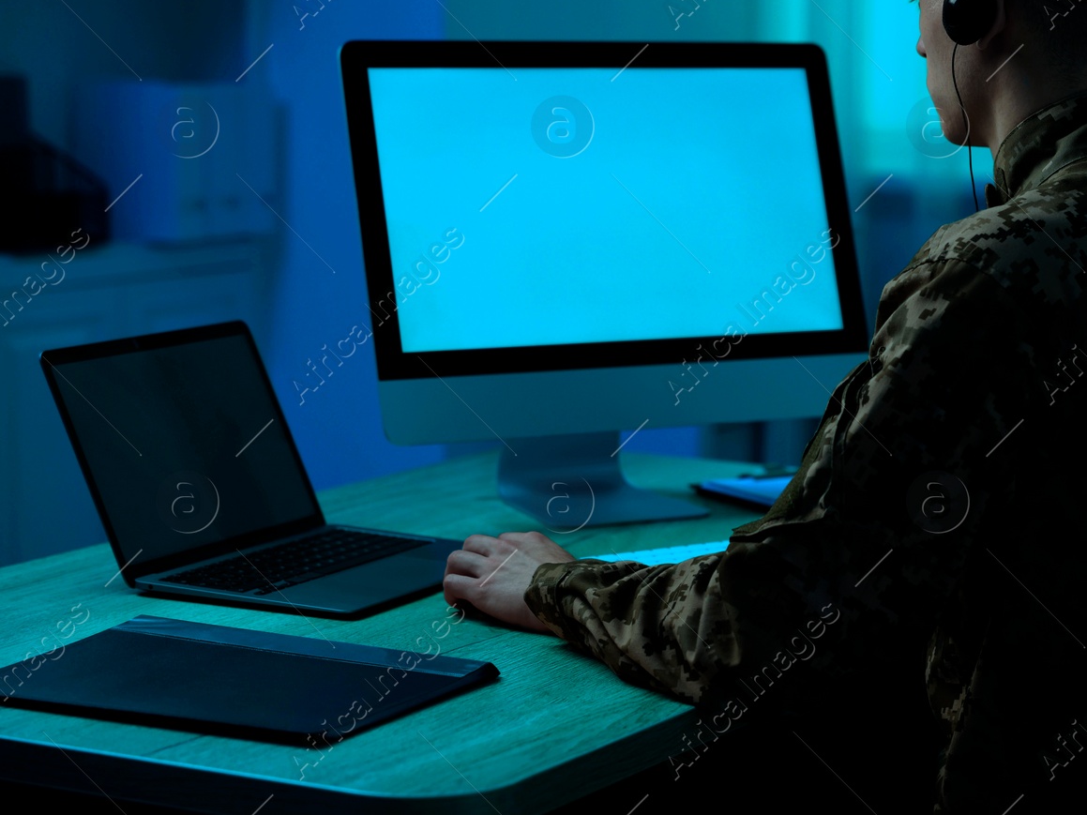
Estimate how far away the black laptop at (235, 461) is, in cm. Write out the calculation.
Opposite edges: (79, 345), (346, 617)
Actual span ~ 35.9 cm
Apparent span = sqrt((346 - 79)**2 + (617 - 345)**2) = 381 px
Focal length ~ 3510 px
Distance from the camera = focal length * actual span / apparent span = 3510 * 35.9 / 381 = 330.7 cm
